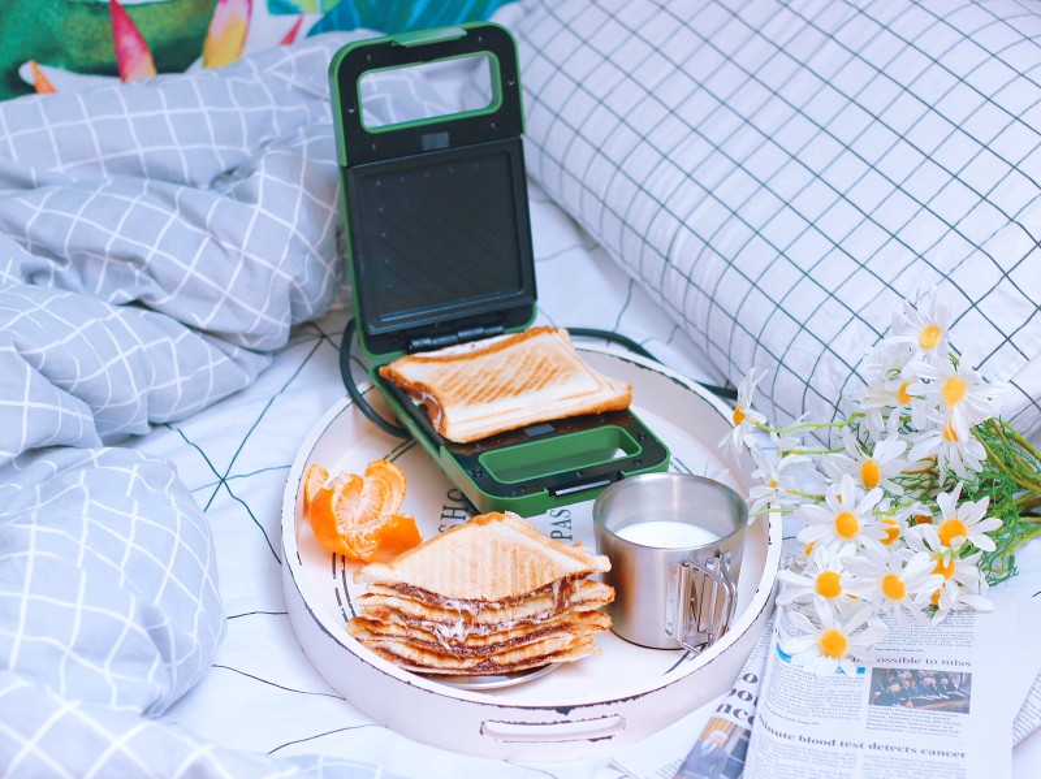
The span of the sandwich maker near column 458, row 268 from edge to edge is 12.0 centimetres.
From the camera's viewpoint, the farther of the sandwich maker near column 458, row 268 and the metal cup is the sandwich maker.
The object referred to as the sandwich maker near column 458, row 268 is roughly 33.0 centimetres long.
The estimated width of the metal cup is 8.1 centimetres.
